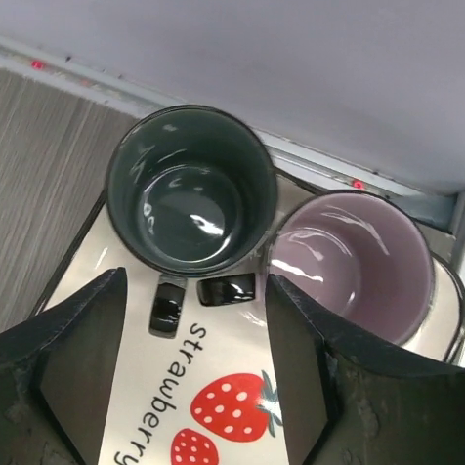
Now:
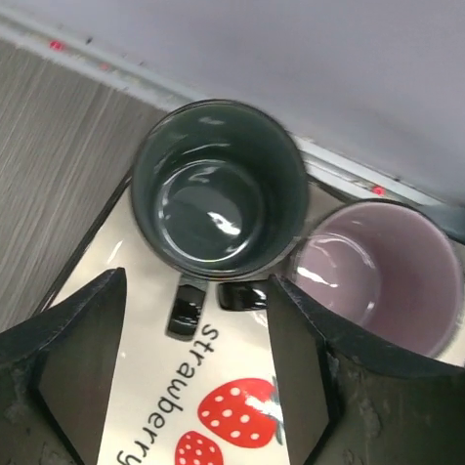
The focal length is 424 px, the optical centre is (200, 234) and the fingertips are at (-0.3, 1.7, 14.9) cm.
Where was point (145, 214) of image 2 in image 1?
[126, 222]
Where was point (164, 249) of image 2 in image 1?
[144, 253]
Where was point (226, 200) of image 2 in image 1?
[208, 202]
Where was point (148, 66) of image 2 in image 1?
[127, 79]
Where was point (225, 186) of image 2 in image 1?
[205, 189]
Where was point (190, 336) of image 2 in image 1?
[172, 333]
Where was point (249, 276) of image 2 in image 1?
[224, 271]
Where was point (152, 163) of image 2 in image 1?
[126, 171]
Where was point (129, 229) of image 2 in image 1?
[111, 237]
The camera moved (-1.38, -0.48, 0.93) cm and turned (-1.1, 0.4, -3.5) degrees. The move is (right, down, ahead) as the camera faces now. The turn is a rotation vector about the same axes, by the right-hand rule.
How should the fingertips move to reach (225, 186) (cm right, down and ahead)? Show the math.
Same point in image 1: (205, 189)
Lens distortion: small
Without the rotation = (205, 189) rotated by (1.1, -0.4, 3.5) degrees = (205, 181)
Disparity in x = 205 − 225 = -20 px
Pixels from centre = 205 − 200 = 5 px
Depth = (focal length × move right − pixels from centre × move ahead) ÷ disparity = (424 × (-1.38) − 5 × 0.93) ÷ (-20) = (-585.12 − 4.65) ÷ (-20) = -589.77 ÷ (-20) = 29.5 cm
Right of the camera = (x − centre x) × depth ÷ focal length = (225 − 200) × 29.5 ÷ 424 = 1.7 cm
Down from the camera = (y − centre y) × depth ÷ focal length = (186 − 234) × 29.5 ÷ 424 = -3.3 cm
From the fingertips = (right, down, depth) − fingertips = (1.7, -3.3, 29.5) − (-0.3, 1.7, 14.9) = (2.0, -5.0, 14.6) cm
Would closing now pinch that exact spot? no
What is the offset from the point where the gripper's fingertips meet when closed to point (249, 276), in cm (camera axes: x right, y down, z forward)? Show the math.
Same point in image 1: (224, 271)
Lens distortion: small
Without the rotation = (224, 271) rotated by (1.1, -0.4, 3.5) degrees = (219, 264)
Disparity in x = 219 − 249 = -30 px
Pixels from centre = 219 − 200 = 19 px
Depth = (focal length × move right − pixels from centre × move ahead) ÷ disparity = (424 × (-1.38) − 19 × 0.93) ÷ (-30) = (-585.12 − 17.67) ÷ (-30) = -602.79 ÷ (-30) = 20.1 cm
Right of the camera = (x − centre x) × depth ÷ focal length = (249 − 200) × 20.1 ÷ 424 = 2.3 cm
Down from the camera = (y − centre y) × depth ÷ focal length = (276 − 234) × 20.1 ÷ 424 = 2.0 cm
From the fingertips = (right, down, depth) − fingertips = (2.3, 2.0, 20.1) − (-0.3, 1.7, 14.9) = (2.6, 0.3, 5.2) cm
Would closing now pinch that exact spot? no
